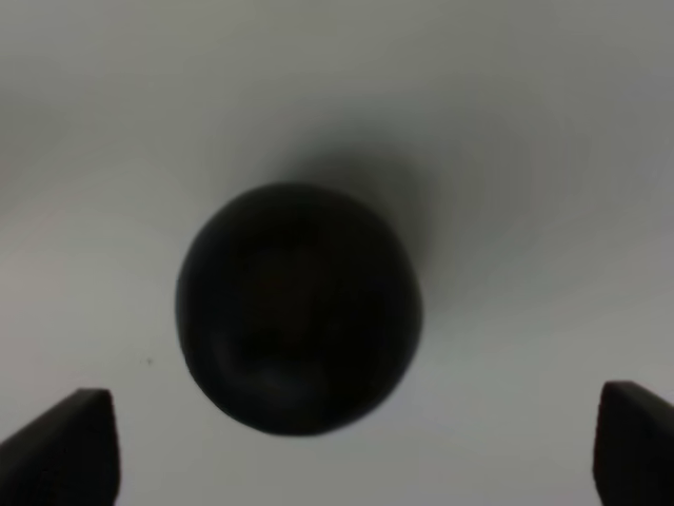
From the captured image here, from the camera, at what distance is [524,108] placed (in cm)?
17.0

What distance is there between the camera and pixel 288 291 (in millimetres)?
147

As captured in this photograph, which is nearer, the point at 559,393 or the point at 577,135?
the point at 577,135

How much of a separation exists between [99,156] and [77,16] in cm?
4.0

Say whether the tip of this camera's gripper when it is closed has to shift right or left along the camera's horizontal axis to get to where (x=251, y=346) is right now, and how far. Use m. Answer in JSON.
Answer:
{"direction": "left", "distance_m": 0.024}

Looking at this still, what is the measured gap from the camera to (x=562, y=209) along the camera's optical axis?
0.18 metres

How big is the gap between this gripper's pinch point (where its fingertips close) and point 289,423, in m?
0.04

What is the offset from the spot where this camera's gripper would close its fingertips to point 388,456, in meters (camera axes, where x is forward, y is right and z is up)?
(0.102, 0.014, -0.039)

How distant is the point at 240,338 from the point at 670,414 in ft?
0.29

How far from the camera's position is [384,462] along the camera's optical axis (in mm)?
222

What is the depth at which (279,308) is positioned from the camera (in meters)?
0.15

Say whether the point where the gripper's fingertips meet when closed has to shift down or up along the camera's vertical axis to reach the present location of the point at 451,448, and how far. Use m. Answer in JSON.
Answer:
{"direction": "down", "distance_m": 0.034}

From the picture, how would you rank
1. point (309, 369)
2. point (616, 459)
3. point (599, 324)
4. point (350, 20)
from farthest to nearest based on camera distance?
point (599, 324)
point (350, 20)
point (309, 369)
point (616, 459)

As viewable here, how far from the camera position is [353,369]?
5.92 inches

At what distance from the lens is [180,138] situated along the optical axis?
7.48 inches

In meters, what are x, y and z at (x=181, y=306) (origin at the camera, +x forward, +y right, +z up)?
(0.159, -0.038, -0.012)

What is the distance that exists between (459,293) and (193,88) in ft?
0.33

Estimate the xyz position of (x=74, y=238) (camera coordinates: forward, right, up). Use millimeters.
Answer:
(209, -85, 6)

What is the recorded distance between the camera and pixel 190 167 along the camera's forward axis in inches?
7.59

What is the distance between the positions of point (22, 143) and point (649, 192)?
0.18 m

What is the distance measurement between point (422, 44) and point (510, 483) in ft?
0.48

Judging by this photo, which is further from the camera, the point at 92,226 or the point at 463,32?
the point at 92,226

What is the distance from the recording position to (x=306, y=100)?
7.05 inches

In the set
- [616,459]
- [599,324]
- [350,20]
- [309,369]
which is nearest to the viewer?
[616,459]

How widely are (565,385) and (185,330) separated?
11.9 cm

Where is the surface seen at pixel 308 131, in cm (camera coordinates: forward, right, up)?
(18.2, -0.8, 3.6)

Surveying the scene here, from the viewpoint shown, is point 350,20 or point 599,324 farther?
point 599,324
